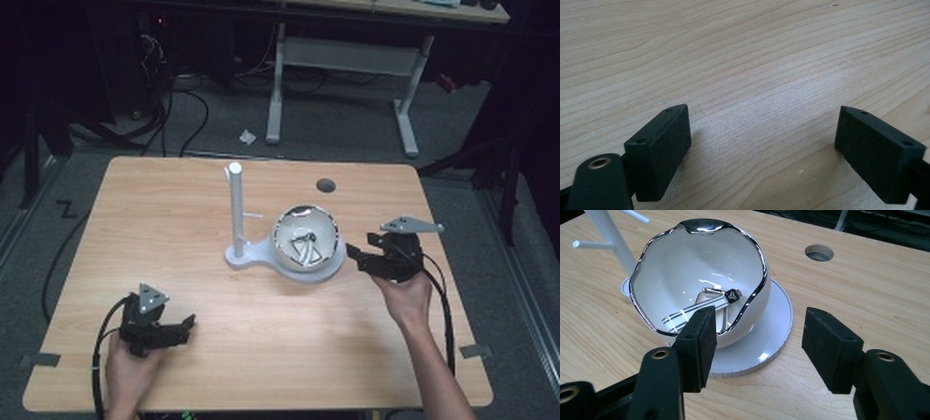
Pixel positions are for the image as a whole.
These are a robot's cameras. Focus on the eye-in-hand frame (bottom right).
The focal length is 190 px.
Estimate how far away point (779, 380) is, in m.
0.20
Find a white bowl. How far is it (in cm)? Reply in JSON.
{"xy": [691, 262], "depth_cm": 22.7}
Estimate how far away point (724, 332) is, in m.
0.16
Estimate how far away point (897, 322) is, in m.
0.24
